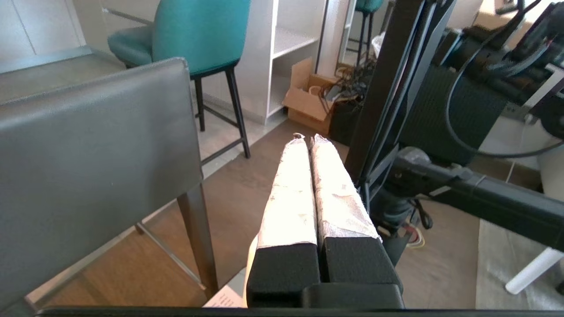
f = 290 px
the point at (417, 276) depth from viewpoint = 1093 mm
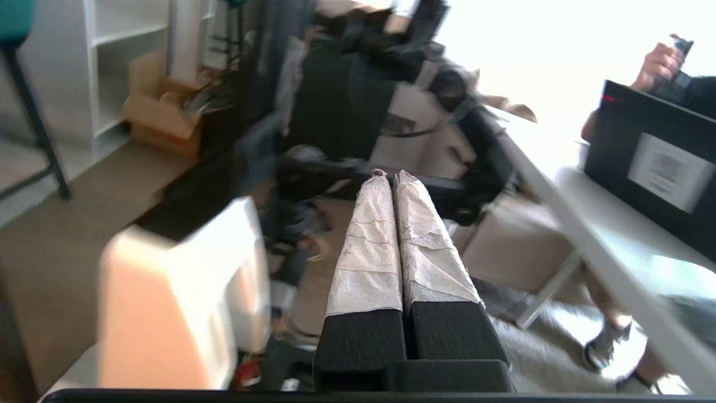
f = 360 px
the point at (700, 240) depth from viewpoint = 565 mm
